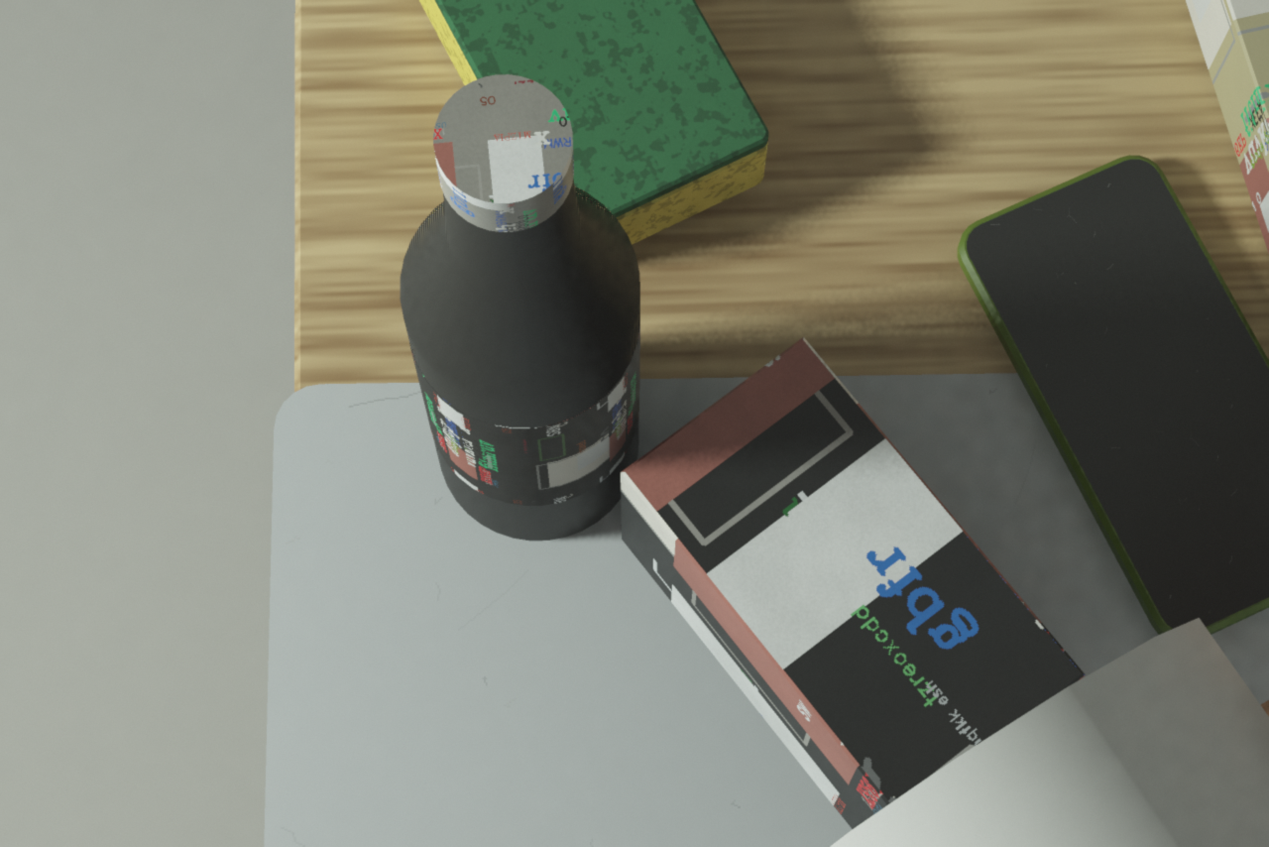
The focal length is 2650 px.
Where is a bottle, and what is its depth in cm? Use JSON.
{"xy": [522, 318], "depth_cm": 62.4}
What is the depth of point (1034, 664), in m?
0.696
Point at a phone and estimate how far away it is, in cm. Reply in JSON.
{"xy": [1139, 382], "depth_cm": 78.7}
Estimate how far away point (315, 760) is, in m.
0.762
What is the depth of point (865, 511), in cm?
70.8
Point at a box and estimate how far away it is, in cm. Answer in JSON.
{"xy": [835, 585], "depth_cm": 70.2}
